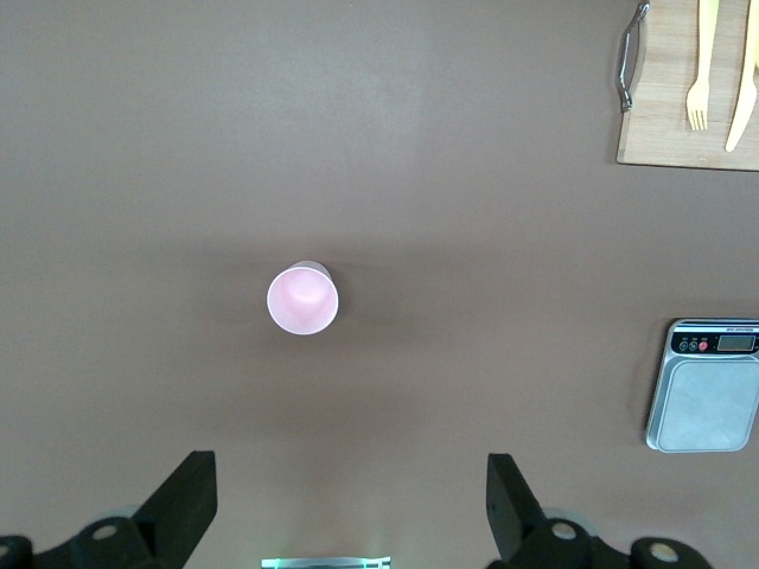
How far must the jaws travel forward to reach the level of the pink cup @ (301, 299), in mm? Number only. 405
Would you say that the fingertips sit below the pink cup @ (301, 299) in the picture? yes
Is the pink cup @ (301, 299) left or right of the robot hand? left
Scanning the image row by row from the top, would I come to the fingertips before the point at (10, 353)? no
